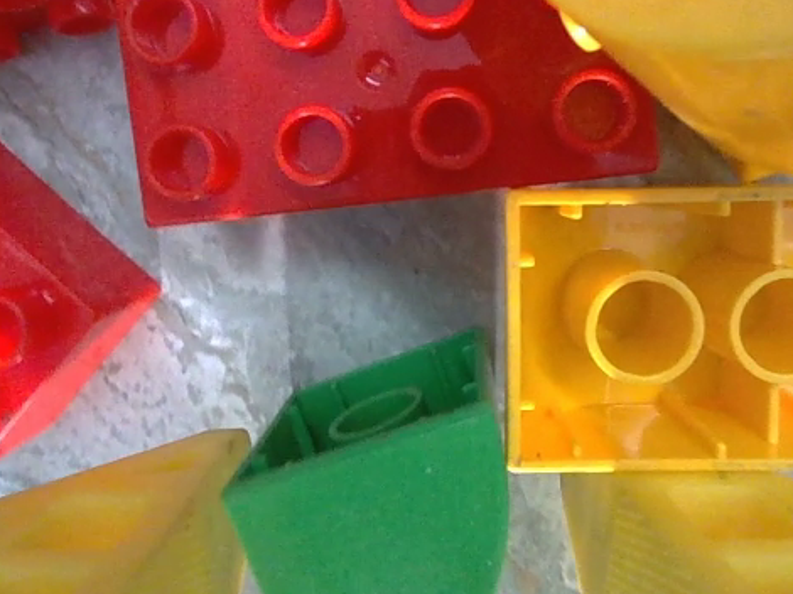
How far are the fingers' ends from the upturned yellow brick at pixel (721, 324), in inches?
1.8 inches

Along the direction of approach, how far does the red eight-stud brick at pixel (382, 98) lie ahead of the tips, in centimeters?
0.9 centimeters

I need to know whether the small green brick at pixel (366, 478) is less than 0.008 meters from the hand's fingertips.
no

